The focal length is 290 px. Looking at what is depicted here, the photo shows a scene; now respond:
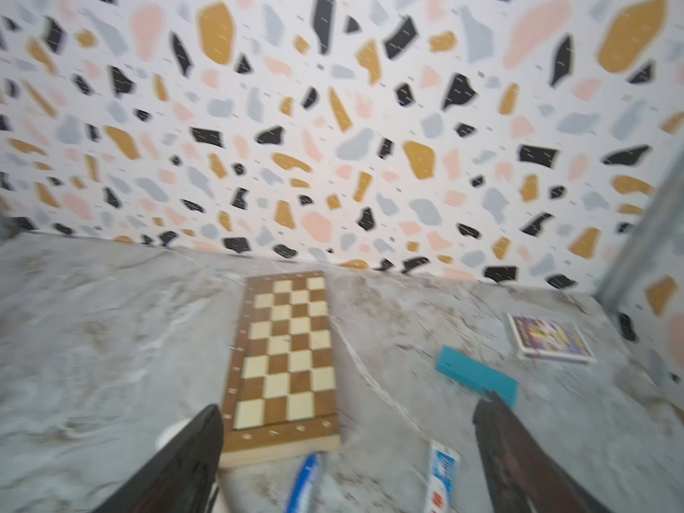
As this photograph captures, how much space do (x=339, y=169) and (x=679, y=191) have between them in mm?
461

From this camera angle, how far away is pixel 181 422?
0.320m

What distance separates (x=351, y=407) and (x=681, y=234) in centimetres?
48.6

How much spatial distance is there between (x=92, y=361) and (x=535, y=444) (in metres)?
0.490

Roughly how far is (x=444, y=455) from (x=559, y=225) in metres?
0.366

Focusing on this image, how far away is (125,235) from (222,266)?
0.258m

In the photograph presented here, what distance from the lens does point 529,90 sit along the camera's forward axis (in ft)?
1.172

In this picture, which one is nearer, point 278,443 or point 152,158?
point 278,443

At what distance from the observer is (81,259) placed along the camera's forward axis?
0.553 meters

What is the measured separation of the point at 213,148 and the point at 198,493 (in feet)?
1.608

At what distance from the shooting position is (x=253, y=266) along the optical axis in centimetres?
53.1

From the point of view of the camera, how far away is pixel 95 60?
438mm

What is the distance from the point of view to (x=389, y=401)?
0.332 meters

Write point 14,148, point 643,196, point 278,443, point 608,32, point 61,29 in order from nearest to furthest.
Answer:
1. point 278,443
2. point 608,32
3. point 643,196
4. point 61,29
5. point 14,148

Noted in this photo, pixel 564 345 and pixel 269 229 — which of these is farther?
pixel 269 229

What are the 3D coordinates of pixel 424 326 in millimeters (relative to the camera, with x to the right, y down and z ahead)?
(121, 95, 416)

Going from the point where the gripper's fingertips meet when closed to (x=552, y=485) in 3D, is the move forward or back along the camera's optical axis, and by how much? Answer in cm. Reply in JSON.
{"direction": "back", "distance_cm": 3.4}

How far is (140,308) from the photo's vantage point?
0.452 meters

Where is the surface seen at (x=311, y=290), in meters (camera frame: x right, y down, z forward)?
(-0.045, 0.047, 0.435)

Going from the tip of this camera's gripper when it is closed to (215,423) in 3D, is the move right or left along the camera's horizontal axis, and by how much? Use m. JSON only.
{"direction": "left", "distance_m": 0.043}

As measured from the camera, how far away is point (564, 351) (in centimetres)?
35.7

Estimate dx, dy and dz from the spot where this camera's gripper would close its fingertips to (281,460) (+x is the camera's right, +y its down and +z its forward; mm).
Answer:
(-63, 139, 194)

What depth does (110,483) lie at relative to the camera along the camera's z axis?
278 mm

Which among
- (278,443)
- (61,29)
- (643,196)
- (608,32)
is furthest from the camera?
(61,29)

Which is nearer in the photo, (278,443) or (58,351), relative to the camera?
(278,443)

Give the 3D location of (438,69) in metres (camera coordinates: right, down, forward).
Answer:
(0.125, -0.225, 0.365)

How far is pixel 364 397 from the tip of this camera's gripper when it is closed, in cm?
26.4
